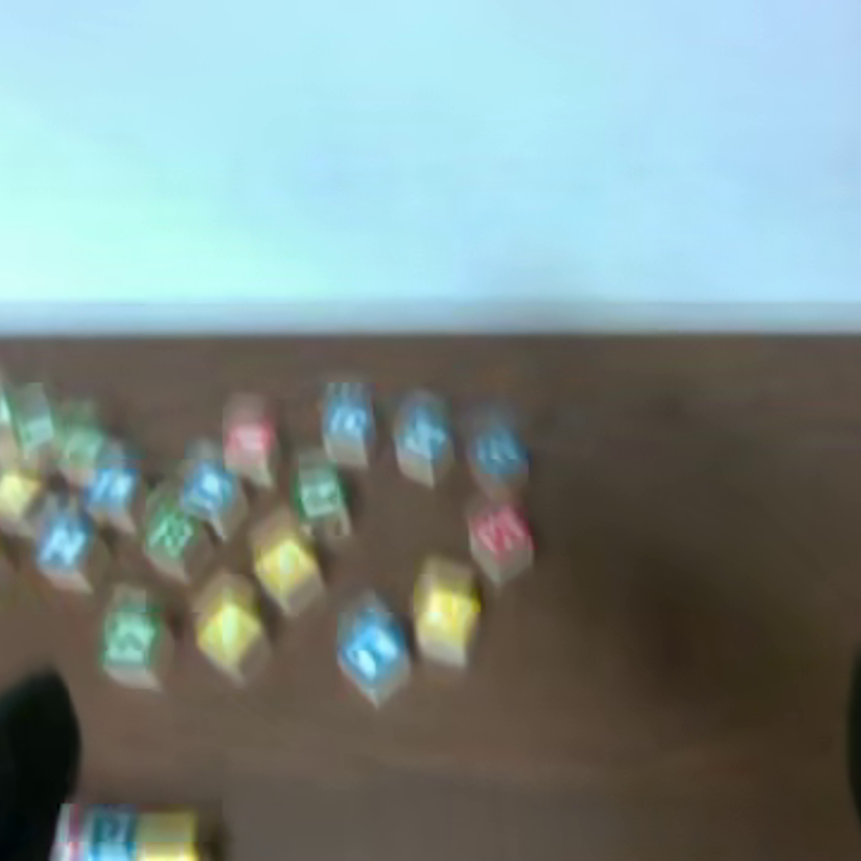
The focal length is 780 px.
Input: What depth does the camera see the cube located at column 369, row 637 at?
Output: Approximately 44.5cm.
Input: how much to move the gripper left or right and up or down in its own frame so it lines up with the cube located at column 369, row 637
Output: Left 4.5cm, then down 22.3cm.
